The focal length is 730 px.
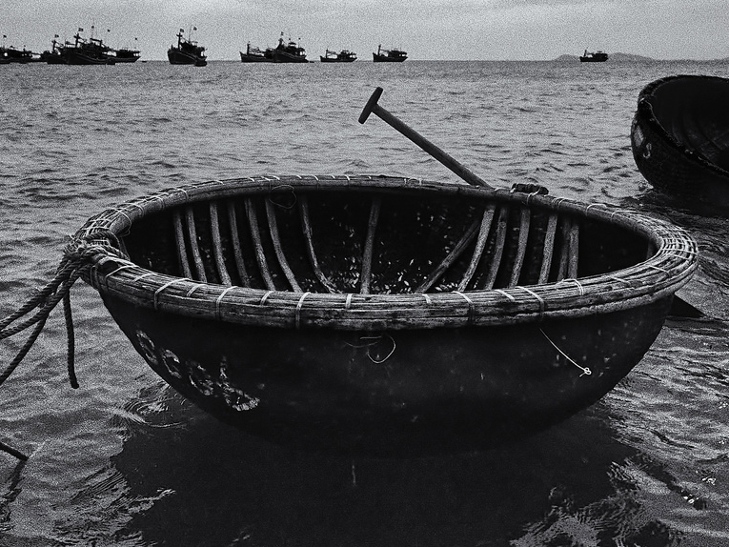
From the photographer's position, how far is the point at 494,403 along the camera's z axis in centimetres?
319

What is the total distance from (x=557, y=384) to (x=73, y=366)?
2.92 m

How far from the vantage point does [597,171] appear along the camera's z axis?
14.5 meters

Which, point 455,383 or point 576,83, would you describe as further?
point 576,83

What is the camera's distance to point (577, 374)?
3302mm

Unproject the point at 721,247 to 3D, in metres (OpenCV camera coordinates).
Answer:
(4.04, -0.30, 8.79)

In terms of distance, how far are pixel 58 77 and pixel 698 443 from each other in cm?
7873

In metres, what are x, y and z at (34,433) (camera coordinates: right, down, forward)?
(-1.95, 0.94, 4.07)

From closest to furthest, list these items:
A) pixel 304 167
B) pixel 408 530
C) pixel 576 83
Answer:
pixel 408 530, pixel 304 167, pixel 576 83

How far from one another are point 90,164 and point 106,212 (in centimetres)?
1152

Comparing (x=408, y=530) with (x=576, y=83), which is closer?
(x=408, y=530)

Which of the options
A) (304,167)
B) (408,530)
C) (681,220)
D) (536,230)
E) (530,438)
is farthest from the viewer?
(304,167)

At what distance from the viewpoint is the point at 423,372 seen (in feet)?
9.80

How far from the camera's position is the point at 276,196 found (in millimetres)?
5344

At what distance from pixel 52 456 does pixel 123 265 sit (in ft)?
4.48

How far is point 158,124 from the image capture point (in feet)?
79.9

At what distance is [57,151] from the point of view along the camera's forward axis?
53.1 feet

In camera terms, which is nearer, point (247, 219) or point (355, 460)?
point (355, 460)

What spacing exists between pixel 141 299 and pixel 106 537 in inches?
45.3

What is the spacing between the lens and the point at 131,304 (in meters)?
3.18

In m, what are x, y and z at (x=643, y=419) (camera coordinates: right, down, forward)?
(1.64, 0.88, 4.53)

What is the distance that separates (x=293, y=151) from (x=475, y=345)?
565 inches

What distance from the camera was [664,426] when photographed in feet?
14.7
